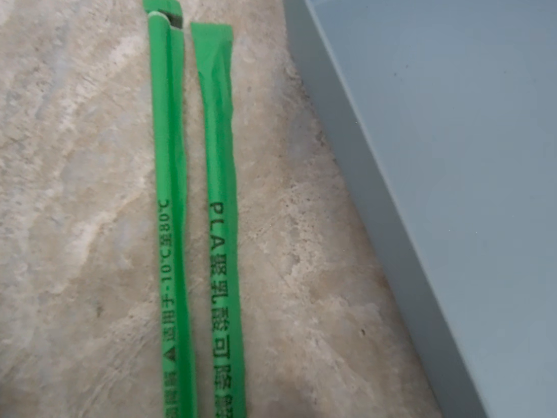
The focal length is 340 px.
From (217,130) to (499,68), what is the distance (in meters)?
0.107

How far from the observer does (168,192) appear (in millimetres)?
112

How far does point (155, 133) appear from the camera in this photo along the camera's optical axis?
0.118 m

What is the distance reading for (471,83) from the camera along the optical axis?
4.94 inches

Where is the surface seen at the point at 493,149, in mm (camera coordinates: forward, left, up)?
(118, -76, 19)

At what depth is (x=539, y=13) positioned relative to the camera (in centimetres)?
13.5

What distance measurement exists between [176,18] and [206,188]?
0.205 ft

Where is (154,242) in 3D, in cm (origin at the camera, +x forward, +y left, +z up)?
(11.1, 3.9, -1.0)

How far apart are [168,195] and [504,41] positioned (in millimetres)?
135

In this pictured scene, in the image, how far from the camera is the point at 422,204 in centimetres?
11.3

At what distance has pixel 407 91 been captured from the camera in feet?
0.408

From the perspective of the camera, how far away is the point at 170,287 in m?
0.104

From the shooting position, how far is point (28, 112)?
0.123m

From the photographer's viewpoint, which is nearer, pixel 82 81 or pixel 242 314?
pixel 242 314

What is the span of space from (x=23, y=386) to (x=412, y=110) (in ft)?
0.483

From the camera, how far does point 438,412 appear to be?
0.096 meters

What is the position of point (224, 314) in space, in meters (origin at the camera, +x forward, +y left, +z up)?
(0.104, 0.016, -0.031)

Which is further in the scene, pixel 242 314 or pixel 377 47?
pixel 377 47

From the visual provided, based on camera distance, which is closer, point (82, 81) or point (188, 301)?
point (188, 301)

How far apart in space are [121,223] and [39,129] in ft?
0.139
